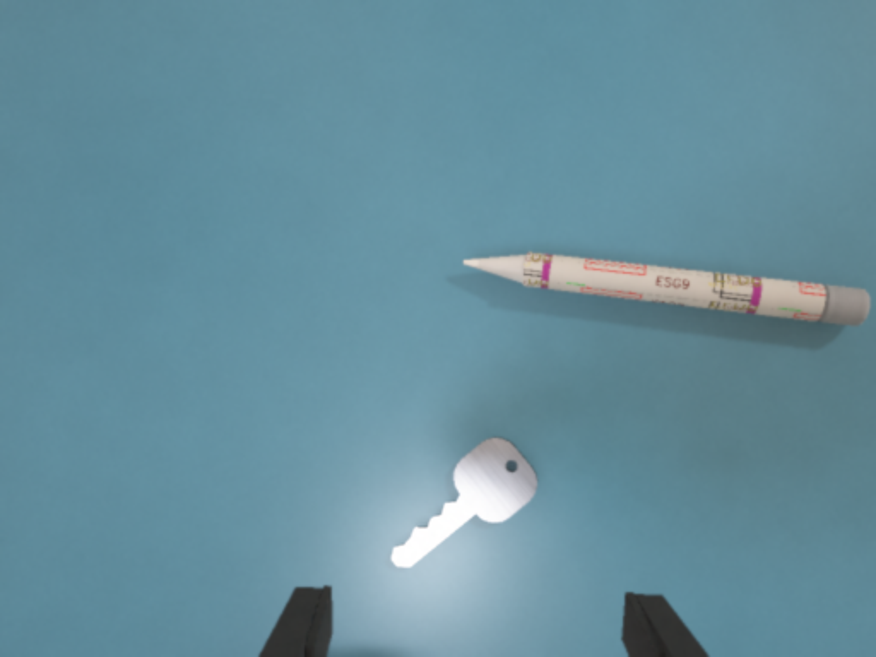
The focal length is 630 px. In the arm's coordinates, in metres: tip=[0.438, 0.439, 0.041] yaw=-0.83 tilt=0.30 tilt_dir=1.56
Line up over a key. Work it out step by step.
Key: pixel (478, 495)
Going straight down, the gripper lands at: (510, 528)
Error right in the picture ≈ -0.010 m
Error up in the picture ≈ 0.011 m
Picture right, in the arm's axes = (cos(yaw), sin(yaw)) = (cos(-0.83), sin(-0.83)) = (0.675, -0.738)
Picture up, in the arm's axes = (-sin(yaw), cos(yaw)) = (0.738, 0.675)
Move = error right * picture right + error up * picture up = -0.010 * (0.675, -0.738) + 0.011 * (0.738, 0.675) = (0.001, 0.015) m
New position = tip + move = (0.438, 0.439) + (0.001, 0.015) = (0.439, 0.454) m
Length of the move = sqrt(0.001^2 + 0.015^2) = 0.015 m
Lined up before moving (within 0.02 m)? 0.015 < 0.02, so yes
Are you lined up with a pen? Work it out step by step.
Pen: pixel (685, 286)
Going straight down, the gripper lands at: (510, 528)
Error right in the picture ≈ 0.050 m
Error up in the picture ≈ 0.077 m
Picture right, in the arm's axes = (cos(yaw), sin(yaw)) = (cos(-0.83), sin(-0.83)) = (0.675, -0.738)
Picture up, in the arm's axes = (-sin(yaw), cos(yaw)) = (0.738, 0.675)
Move = error right * picture right + error up * picture up = 0.050 * (0.675, -0.738) + 0.077 * (0.738, 0.675) = (0.091, 0.015) m
New position = tip + move = (0.438, 0.439) + (0.091, 0.015) = (0.529, 0.454) m
Length of the move = sqrt(0.091^2 + 0.015^2) = 0.092 m
Lined up (within 0.02 m)? 0.092 >= 0.02, so no
